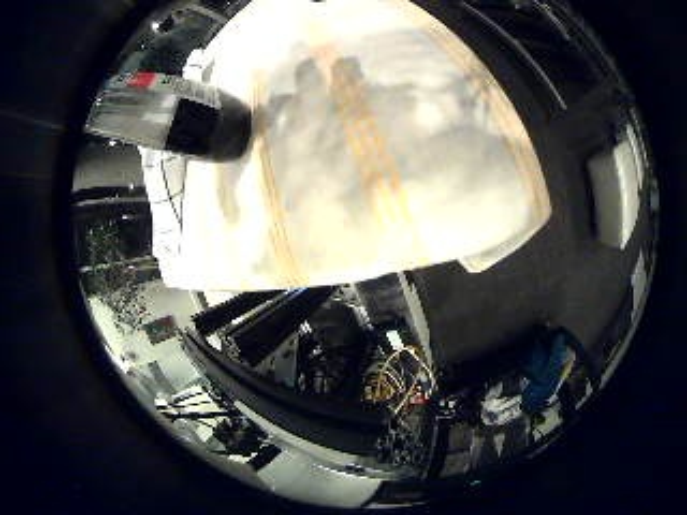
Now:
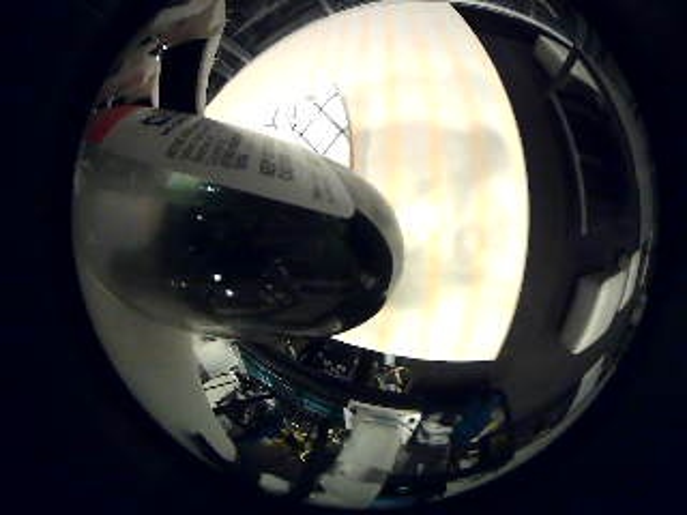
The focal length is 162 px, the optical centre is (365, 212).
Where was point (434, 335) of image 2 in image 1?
[250, 206]
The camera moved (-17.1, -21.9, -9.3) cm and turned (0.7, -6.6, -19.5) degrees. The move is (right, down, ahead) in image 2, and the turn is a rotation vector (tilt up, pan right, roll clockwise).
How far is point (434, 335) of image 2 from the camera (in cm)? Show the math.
In image 1: (250, 206)
Lens distortion: too large to triangulate
Depth by eye ≈ 20.0 cm
